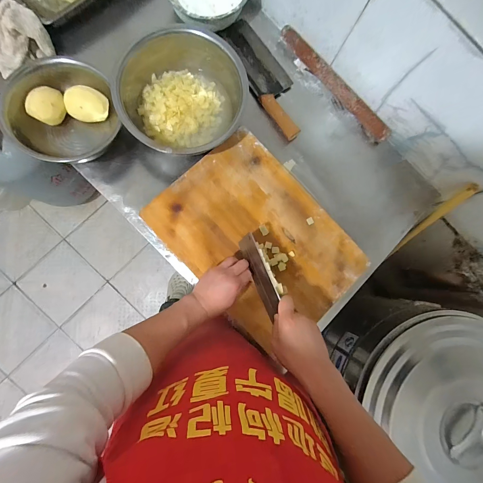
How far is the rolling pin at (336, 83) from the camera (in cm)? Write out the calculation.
Opposite edges: (283, 28), (385, 140)
Real size ≈ 36.7 cm
Size in the image = √((385 − 283)² + (140 − 28)²) = 151 px
Focal length ≈ 260 px
Distance from the camera = focal length × real size ÷ size in the image = 260 × 36.7 ÷ 151 = 63.2 cm
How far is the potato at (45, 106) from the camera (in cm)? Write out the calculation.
Opposite edges: (24, 106), (65, 106)
Real size ≈ 8.5 cm
Size in the image = 65 − 24 = 41 px
Distance from the camera = focal length × real size ÷ size in the image = 260 × 8.5 ÷ 41 = 53.9 cm
